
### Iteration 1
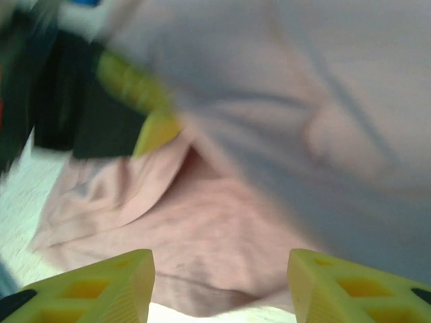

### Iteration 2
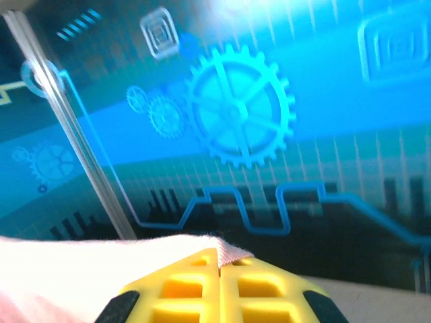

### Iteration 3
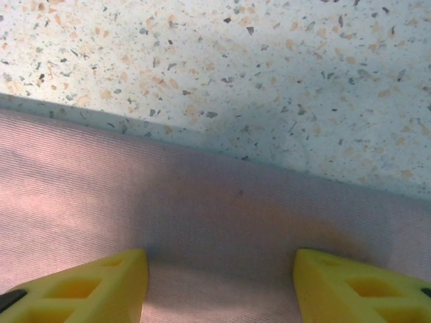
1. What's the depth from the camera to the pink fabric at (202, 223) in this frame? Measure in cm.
Measured from the camera, the pink fabric at (202, 223) is 9.5 cm away.
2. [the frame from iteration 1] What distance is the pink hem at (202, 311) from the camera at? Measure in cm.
From where the picture was taken, the pink hem at (202, 311) is about 21.6 cm away.
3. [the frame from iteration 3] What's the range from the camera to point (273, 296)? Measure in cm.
Judging by eye, point (273, 296) is 9.4 cm from the camera.
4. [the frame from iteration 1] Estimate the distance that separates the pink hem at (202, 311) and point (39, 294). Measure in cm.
The distance from the pink hem at (202, 311) to point (39, 294) is 18.0 cm.
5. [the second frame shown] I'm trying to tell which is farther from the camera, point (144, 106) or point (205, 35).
Between point (144, 106) and point (205, 35), the object deeper in the scene is point (144, 106).
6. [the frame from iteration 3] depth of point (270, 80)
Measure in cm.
The distance between the camera and point (270, 80) comes out to 8.9 cm.
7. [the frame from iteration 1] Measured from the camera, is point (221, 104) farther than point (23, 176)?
No
